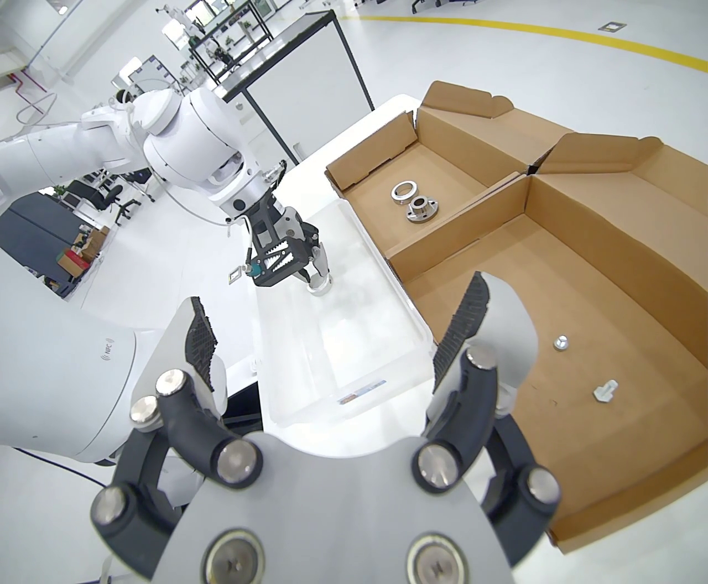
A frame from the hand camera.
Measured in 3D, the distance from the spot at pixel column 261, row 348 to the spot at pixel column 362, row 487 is 33 centimetres.
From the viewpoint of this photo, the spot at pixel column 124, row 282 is 296 centimetres away.
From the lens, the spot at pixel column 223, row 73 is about 331 centimetres away.
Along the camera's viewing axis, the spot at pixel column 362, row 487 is 5 centimetres out.
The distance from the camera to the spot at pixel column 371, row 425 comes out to 33 centimetres.
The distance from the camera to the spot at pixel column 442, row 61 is 212 centimetres.
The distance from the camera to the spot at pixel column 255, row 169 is 33 centimetres.
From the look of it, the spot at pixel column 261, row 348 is 36 centimetres from the camera.
